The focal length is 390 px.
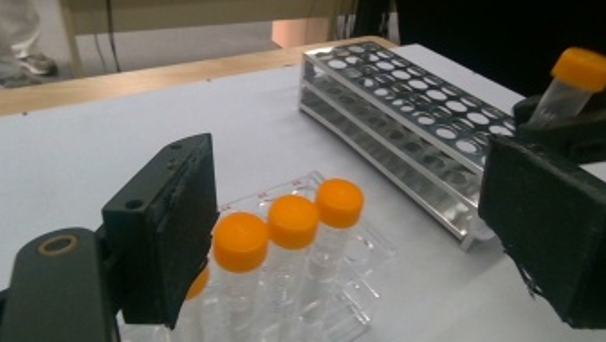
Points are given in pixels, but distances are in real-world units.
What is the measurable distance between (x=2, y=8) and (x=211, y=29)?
115.0 cm

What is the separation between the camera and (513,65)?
1176 millimetres

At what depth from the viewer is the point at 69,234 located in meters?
0.065

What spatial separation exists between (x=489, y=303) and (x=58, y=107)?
443 millimetres

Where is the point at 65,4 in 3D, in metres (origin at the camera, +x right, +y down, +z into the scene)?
(-0.843, -0.594, 1.369)

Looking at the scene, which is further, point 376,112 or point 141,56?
point 141,56

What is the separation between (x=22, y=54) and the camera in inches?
72.35

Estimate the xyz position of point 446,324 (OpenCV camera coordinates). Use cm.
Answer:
(9.5, 10.2, 26.2)

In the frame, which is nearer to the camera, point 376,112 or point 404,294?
point 404,294

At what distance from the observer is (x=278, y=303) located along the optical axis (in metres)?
0.183

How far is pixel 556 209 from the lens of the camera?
0.075 m

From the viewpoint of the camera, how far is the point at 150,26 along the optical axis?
1533mm

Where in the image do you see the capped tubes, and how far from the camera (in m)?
[287, 238], 0.152 m

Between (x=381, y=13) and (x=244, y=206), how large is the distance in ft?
5.090

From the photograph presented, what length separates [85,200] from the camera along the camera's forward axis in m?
0.315

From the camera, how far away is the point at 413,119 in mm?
325

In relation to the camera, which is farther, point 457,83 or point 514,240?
point 457,83

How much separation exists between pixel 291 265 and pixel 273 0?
1752 mm
